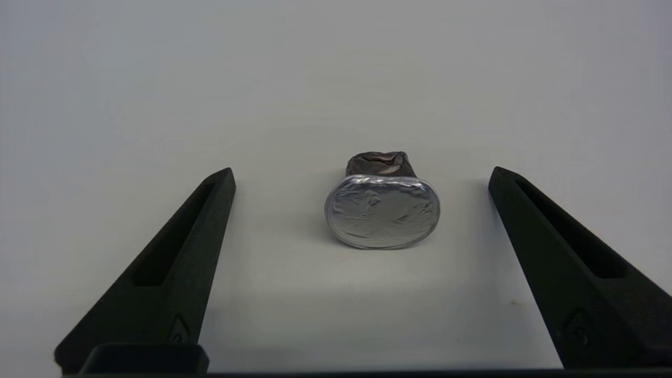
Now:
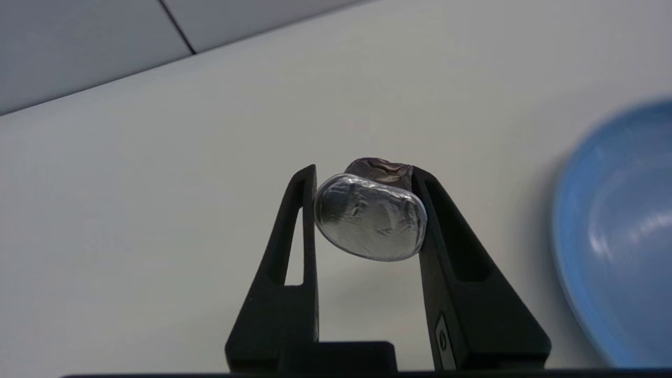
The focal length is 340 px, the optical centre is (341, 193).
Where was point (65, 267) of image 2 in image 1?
[23, 231]
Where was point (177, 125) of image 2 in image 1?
[266, 38]
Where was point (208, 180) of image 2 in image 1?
[306, 146]
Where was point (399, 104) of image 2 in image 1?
[646, 107]
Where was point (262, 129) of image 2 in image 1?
[409, 84]
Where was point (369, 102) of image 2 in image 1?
[594, 89]
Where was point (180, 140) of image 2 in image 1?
[267, 63]
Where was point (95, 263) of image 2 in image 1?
[78, 239]
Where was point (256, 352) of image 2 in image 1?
on the gripper
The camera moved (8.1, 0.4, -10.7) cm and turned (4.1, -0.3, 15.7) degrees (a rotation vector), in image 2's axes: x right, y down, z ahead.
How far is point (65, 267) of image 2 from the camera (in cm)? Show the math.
Same point in image 1: (23, 231)
Lens distortion: small
With the camera's turn undone = (23, 231) rotated by (-4.1, 0.3, -15.7) degrees = (46, 341)
Disparity in y = 341 - 267 = 74 px
Pixels from centre = 341 - 193 = 148 px
Depth = (focal length × move down - pixels from centre × move ahead) / disparity = (340 × 0.4 - 148 × (-10.7)) / 74 = (136 - (-1583.6)) / 74 = 1719.6 / 74 = 23.2 cm
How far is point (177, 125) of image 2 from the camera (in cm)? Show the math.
Same point in image 1: (266, 38)
Lens distortion: small
With the camera's turn undone = (266, 38) rotated by (-4.1, 0.3, -15.7) degrees = (235, 91)
Disparity in x = 235 - 177 = 58 px
Pixels from centre = 235 - 341 = -106 px
Depth = (focal length × move right - pixels from centre × move ahead) / disparity = (340 × 8.1 - (-106) × (-10.7)) / 58 = (2754 - 1134.2) / 58 = 1619.8 / 58 = 27.9 cm
